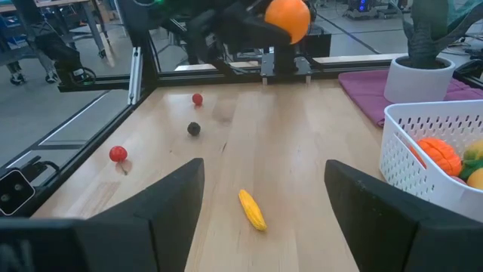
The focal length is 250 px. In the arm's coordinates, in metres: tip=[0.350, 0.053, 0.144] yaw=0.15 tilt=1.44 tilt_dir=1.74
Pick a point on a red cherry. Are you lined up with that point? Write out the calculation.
Red cherry: at (118, 153)
Spot straight below the gripper: below the image
Offset right in the image ≈ -0.219 m
Offset up in the image ≈ 0.238 m
Image right, in the arm's axes = (cos(yaw), sin(yaw)) = (cos(0.15), sin(0.15)) = (0.989, 0.149)
Image up, in the arm's axes = (-sin(yaw), cos(yaw)) = (-0.149, 0.989)
Move = offset right × image right + offset up × image up = -0.219 × (0.989, 0.149) + 0.238 × (-0.149, 0.989) = (-0.252, 0.203) m
Target = tip + move = (0.350, 0.053) + (-0.252, 0.203) = (0.098, 0.256) m
Length of the move = √((-0.252)² + 0.203²) = 0.324 m
Lined up (within 0.02 m)? 0.324 ≥ 0.02, so no
